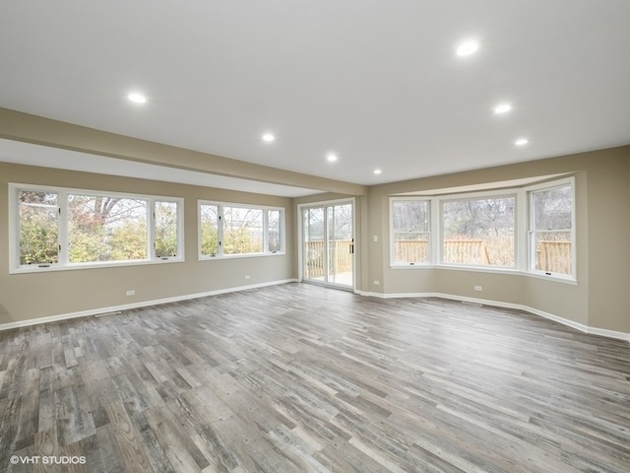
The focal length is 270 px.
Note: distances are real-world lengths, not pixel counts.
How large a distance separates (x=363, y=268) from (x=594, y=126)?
4.43 metres

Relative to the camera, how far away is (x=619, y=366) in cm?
285

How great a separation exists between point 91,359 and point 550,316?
21.6 ft

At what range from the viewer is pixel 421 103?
2.33m

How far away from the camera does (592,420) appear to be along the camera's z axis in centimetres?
204

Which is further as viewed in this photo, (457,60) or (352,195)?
(352,195)

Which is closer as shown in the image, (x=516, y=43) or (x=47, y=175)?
(x=516, y=43)

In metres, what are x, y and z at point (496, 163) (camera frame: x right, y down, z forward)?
(2.95, -1.19, 4.33)

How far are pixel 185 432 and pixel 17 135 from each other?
9.70ft

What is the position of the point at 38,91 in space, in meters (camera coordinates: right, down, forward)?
(-2.15, -1.13, 2.08)

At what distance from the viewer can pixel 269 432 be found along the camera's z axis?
196 cm

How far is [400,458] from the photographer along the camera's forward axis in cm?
171

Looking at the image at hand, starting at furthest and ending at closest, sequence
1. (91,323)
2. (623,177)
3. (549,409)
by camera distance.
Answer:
1. (91,323)
2. (623,177)
3. (549,409)

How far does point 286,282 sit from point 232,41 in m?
6.78

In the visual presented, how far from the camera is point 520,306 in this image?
16.1ft

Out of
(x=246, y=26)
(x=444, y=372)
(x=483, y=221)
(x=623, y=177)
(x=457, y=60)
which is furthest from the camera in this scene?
(x=483, y=221)

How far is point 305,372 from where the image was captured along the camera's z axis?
2766mm

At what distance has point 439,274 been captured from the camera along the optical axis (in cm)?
591

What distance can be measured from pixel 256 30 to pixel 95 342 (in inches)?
166

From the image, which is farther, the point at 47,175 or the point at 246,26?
the point at 47,175

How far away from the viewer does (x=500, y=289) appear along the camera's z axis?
5.13 m

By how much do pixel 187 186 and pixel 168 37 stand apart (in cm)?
483

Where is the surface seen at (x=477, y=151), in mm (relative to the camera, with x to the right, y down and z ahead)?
(2258, -1180, 3691)
